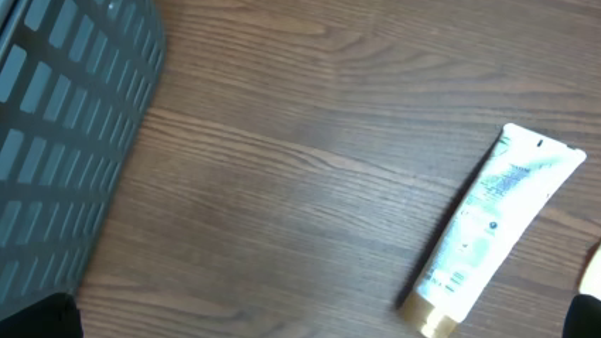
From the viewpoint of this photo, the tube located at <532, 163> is 41.0 cm away.
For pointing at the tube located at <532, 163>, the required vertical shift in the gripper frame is down.
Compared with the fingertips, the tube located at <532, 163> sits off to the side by 19.4 cm to the right.
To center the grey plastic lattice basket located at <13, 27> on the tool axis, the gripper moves 12.6 cm to the left and 3.8 cm up.
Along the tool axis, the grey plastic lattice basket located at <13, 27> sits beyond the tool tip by 12.4 cm.
